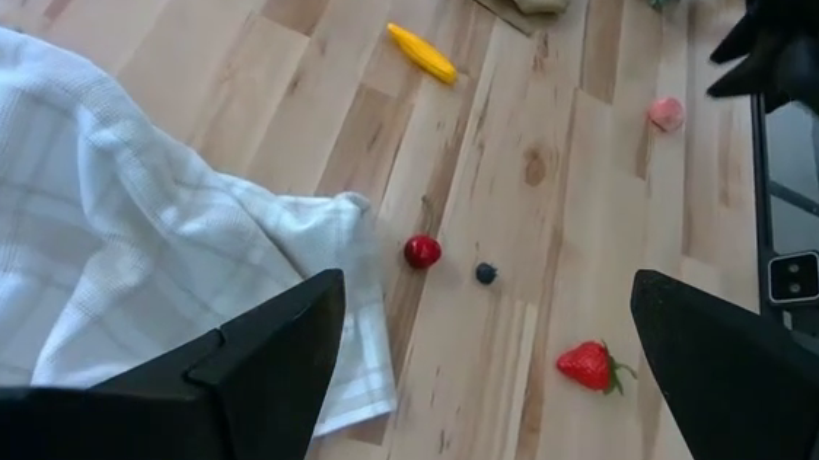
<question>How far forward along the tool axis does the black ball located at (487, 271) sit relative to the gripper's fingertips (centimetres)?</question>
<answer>19.9</answer>
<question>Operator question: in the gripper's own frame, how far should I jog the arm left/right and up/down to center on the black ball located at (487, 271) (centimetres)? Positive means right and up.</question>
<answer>1.1, -9.6</answer>
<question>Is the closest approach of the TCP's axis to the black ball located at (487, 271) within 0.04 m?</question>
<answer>no</answer>
